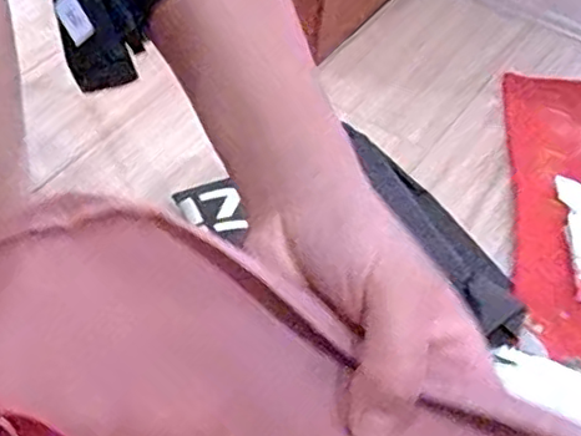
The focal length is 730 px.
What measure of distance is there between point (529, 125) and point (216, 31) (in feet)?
1.615

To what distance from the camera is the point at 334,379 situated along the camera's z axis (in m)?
0.283

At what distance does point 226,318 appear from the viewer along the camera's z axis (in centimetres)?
28.9

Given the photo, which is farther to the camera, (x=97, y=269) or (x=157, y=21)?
(x=157, y=21)

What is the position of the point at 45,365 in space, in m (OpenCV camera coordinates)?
(-0.100, 0.061, 0.293)

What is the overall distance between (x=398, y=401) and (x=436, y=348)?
0.093 feet

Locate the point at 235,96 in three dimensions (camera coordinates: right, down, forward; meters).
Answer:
(-0.025, -0.053, 0.323)

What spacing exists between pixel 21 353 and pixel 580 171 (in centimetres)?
56.4

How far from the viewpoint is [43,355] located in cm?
29.3

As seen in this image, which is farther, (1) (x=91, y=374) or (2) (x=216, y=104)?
(2) (x=216, y=104)

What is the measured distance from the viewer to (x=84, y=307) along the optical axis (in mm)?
294

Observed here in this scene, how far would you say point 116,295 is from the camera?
293 millimetres

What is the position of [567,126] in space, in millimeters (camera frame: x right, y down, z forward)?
(273, -90, 731)

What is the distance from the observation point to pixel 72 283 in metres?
0.293

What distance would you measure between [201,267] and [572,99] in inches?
23.16

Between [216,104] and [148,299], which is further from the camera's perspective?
[216,104]

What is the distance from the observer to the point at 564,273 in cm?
60.1

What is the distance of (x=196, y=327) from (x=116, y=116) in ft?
1.387

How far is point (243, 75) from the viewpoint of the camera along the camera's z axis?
0.322 m

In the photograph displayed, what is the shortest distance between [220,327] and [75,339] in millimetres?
60

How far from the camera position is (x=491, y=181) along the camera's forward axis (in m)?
0.678
